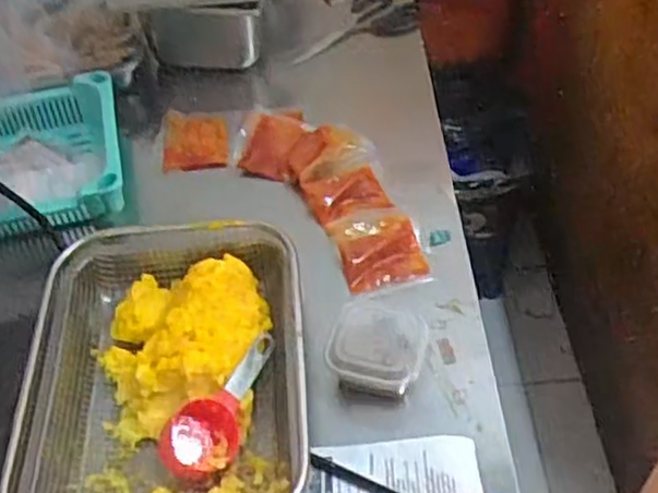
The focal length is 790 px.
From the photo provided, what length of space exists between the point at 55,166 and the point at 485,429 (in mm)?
489

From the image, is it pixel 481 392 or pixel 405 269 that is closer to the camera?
pixel 481 392

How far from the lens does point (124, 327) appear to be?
0.661 meters

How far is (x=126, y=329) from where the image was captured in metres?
0.661

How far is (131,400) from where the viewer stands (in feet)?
2.031

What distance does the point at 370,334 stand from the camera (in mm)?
624

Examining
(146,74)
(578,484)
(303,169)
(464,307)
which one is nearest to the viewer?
(578,484)

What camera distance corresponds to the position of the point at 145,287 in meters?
0.694

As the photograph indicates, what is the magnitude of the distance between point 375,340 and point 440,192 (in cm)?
23.7

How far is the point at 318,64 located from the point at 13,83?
0.331m

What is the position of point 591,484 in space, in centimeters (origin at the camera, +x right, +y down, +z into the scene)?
(19.9, 18.0, 59.9)

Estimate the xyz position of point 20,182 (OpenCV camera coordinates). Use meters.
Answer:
(-0.305, -0.063, 0.784)

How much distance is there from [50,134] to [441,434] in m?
0.521

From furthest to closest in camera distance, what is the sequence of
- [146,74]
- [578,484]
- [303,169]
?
[146,74], [303,169], [578,484]

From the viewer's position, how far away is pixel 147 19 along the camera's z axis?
0.873 m

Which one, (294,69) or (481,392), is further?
(294,69)

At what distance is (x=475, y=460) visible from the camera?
1.969 feet

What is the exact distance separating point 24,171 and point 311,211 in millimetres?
291

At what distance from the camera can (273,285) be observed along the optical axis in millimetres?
673

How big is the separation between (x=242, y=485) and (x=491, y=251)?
0.329 m

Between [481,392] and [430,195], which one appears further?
[430,195]

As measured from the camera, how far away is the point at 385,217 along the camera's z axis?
0.737m

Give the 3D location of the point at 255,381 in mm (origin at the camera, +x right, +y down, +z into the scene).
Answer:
(-57, 106, 621)
